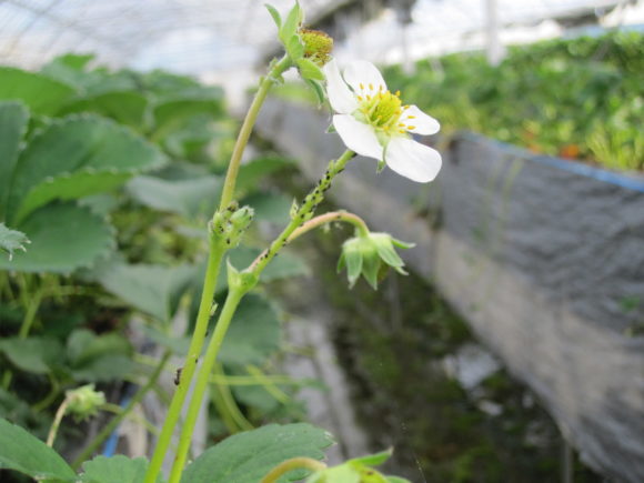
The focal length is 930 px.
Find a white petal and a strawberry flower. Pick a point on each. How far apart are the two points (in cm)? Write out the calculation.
White petal: pixel (413, 159), depth ~ 23.4 cm
Strawberry flower: pixel (380, 121), depth ~ 23.8 cm
Gap in the image plane ~ 1.3 cm
Depth gap = 23.8 - 23.4 = 0.4 cm
Total distance = sqrt(gap in the image plane**2 + depth gap**2) = sqrt(1.3**2 + 0.4**2) = 1.4 cm
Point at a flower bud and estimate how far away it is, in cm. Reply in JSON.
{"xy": [371, 257], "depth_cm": 25.2}
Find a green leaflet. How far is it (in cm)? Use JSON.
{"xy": [77, 162], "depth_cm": 40.1}
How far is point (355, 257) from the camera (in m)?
0.251
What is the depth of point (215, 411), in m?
0.546
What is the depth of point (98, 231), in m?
0.374
